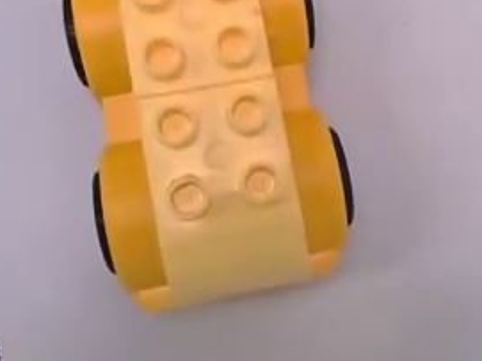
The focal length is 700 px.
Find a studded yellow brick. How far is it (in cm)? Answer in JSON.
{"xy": [221, 184], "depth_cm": 15.2}
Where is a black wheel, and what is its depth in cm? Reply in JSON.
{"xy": [68, 8], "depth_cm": 16.8}
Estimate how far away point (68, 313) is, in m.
0.181
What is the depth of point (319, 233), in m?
0.165
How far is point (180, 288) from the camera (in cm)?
15.8
